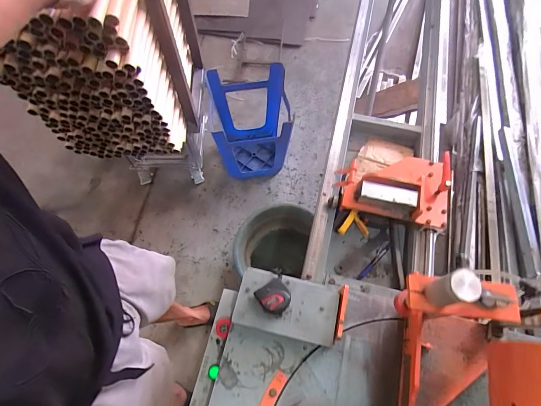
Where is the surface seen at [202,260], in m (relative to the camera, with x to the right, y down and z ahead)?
(-0.300, 0.253, 1.430)

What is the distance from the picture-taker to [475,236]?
4.597ft

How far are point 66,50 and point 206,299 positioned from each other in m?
0.979

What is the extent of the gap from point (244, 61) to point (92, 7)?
1.361m

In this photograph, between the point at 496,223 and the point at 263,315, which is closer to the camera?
the point at 263,315

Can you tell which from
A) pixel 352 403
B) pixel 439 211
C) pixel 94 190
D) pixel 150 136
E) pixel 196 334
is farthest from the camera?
pixel 94 190

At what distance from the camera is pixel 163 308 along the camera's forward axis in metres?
0.859

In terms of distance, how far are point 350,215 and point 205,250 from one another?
31.75 inches

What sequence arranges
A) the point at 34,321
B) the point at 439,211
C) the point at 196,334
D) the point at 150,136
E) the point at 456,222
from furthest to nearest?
the point at 456,222 > the point at 196,334 > the point at 150,136 > the point at 439,211 > the point at 34,321

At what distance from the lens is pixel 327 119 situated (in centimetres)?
175.2

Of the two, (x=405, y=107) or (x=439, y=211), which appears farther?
(x=405, y=107)

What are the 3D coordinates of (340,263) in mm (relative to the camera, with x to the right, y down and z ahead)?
(178, 152, 826)

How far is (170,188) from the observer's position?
5.156 feet

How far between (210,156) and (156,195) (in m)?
0.317

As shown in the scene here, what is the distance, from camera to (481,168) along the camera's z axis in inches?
59.50

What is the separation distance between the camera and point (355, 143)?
990 millimetres

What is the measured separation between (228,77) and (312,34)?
61.1 cm

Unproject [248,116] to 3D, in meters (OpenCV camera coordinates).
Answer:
(-0.115, -0.458, 1.724)

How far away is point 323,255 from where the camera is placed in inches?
31.97

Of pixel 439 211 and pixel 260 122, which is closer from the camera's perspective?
pixel 439 211

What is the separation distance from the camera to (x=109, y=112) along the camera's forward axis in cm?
89.3

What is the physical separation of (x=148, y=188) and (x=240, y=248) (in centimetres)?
62.0

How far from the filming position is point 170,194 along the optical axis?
1558mm
